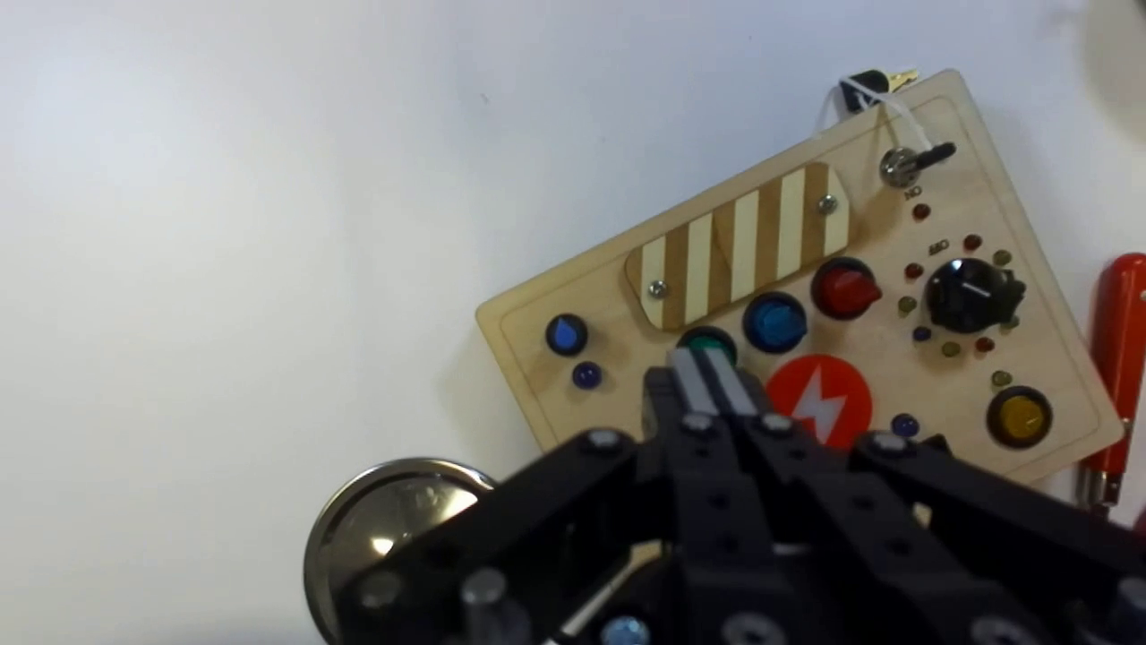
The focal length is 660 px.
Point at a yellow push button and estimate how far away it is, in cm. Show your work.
Location: (1021, 418)
Edge pixels: (987, 417), (1052, 417)
Span in the image = 1052 - 987 = 65 px
Actual span ≈ 2.2 cm
Distance from the camera = focal length · actual span / span in the image = 660 · 2.2 / 65 = 22.3 cm
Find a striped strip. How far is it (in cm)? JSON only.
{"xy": [742, 246], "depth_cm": 22.9}
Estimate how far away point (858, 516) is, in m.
0.10
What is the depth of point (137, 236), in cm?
27.6
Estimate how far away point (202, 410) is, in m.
0.28
